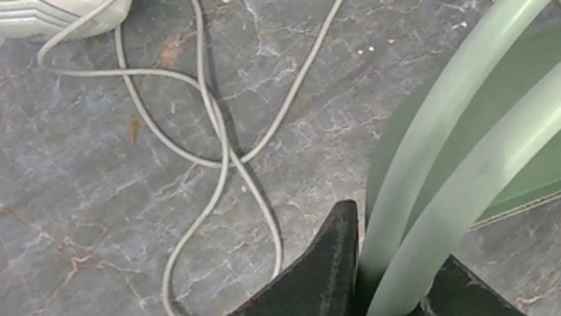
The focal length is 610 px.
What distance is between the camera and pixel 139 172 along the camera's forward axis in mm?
424

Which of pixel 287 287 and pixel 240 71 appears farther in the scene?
pixel 240 71

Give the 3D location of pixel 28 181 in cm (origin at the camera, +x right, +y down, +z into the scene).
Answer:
(-16.5, 1.5, 44.4)

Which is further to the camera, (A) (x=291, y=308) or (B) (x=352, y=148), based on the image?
(B) (x=352, y=148)

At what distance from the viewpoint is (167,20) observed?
423 millimetres

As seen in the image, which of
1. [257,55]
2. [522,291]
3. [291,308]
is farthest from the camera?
[257,55]

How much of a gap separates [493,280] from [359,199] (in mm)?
97

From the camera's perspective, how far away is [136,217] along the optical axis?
16.67 inches

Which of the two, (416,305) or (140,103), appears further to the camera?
(140,103)

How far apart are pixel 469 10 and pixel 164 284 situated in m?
0.262

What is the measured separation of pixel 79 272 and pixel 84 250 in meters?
0.015

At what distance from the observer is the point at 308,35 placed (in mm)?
398

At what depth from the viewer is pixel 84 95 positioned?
17.18 inches

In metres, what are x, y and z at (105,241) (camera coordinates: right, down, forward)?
(-0.112, 0.055, 0.428)

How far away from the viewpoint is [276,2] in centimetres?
40.4

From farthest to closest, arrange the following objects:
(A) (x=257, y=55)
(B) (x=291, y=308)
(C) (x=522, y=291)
(A) (x=257, y=55), (C) (x=522, y=291), (B) (x=291, y=308)

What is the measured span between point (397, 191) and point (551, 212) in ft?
0.945

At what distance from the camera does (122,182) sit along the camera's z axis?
0.427 metres

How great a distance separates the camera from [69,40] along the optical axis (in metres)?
0.441

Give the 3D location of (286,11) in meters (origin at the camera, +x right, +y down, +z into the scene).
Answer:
(0.005, -0.096, 0.402)

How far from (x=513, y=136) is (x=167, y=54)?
1.193 ft

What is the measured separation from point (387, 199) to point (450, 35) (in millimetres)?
294

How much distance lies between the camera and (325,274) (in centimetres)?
10.1
